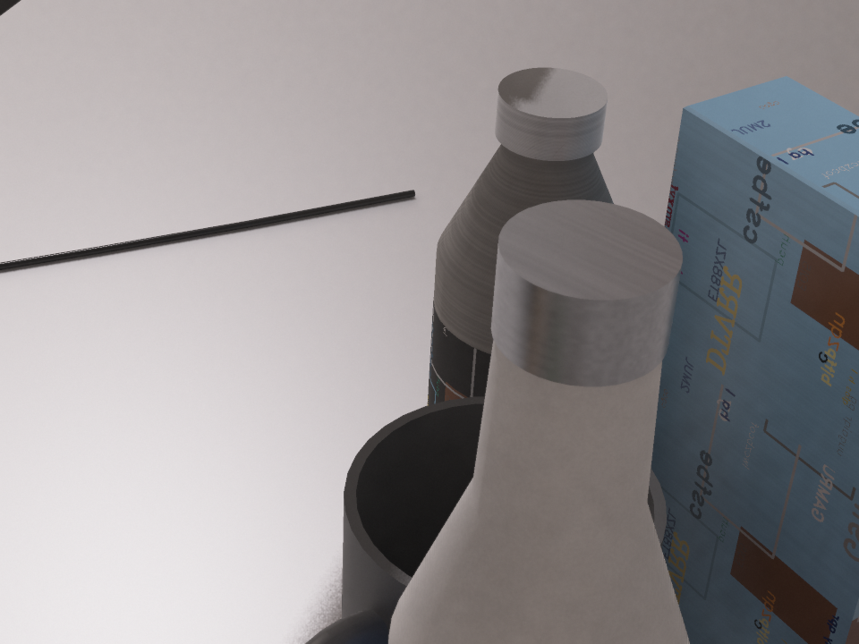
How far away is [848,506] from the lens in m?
0.389

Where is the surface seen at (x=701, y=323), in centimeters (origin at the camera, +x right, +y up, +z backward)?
(7.4, 0.0, -41.7)

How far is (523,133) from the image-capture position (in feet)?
1.350

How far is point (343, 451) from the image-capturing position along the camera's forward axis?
0.560 metres

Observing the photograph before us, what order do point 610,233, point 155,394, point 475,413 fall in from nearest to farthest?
1. point 610,233
2. point 475,413
3. point 155,394

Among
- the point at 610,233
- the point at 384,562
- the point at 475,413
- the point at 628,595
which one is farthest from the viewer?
the point at 475,413

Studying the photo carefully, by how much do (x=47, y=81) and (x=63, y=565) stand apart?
35.2 centimetres

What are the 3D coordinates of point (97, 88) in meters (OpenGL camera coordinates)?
(-0.169, 0.119, -0.781)

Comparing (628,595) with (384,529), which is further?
(384,529)

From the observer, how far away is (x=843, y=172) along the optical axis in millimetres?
372

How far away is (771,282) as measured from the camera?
1.275ft

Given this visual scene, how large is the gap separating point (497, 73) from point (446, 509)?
428 mm

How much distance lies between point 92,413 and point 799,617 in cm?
27.6

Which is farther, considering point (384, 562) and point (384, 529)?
point (384, 529)

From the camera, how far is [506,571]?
0.890 ft

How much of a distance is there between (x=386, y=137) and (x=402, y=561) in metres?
0.357

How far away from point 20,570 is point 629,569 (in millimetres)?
288

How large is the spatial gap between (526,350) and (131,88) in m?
0.574

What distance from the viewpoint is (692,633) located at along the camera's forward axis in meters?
0.465

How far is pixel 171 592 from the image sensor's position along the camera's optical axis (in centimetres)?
49.9

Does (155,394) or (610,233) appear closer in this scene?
(610,233)

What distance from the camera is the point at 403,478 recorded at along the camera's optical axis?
0.414 meters

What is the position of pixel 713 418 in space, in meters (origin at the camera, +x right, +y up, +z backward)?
(0.079, -0.027, -0.425)
